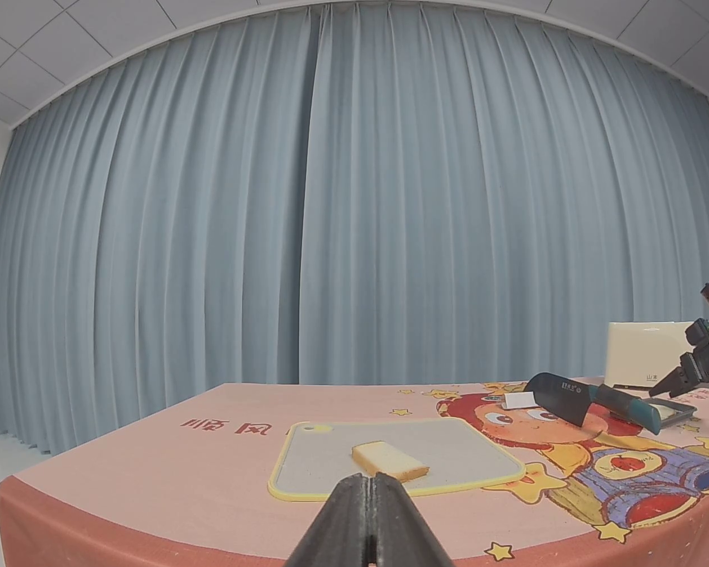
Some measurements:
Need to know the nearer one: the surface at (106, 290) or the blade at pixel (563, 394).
blade at pixel (563, 394)
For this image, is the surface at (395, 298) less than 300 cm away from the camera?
yes
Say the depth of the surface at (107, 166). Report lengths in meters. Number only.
1.434
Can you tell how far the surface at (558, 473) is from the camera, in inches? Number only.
8.6
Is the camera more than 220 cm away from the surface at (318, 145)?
no
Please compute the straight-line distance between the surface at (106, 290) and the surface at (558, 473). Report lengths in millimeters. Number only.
1924
